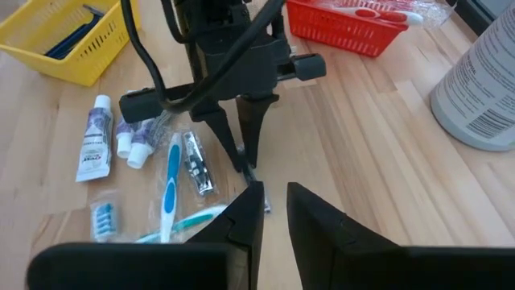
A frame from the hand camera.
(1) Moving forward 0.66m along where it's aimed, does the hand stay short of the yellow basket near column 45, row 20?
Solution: No.
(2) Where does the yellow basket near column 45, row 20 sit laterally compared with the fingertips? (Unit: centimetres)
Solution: Left by 28.9cm.
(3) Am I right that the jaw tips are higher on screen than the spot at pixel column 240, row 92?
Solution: No.
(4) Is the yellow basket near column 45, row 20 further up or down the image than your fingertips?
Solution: Up.
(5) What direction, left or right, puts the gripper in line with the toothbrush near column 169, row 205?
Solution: Left.
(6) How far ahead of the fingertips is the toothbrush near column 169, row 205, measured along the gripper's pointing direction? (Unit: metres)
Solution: 0.113m.
